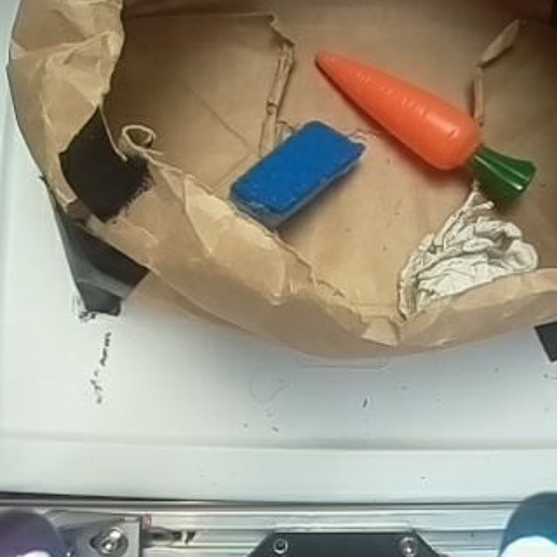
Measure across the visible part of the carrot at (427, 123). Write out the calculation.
Real span ≈ 11.5 cm
Edge pixels: (335, 54), (519, 192)
Span in pixels = √((519 − 335)² + (192 − 54)²) = 230 px
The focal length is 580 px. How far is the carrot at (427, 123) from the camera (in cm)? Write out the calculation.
Depth = focal length × real span / span in pixels = 580 × 11.5 / 230 = 29.0 cm
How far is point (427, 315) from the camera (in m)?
0.16
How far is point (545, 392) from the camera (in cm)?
28.0
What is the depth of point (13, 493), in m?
0.29
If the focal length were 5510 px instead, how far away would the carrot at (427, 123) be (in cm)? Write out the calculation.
Depth = focal length × real span / span in pixels = 5510 × 11.5 / 230 = 275.5 cm
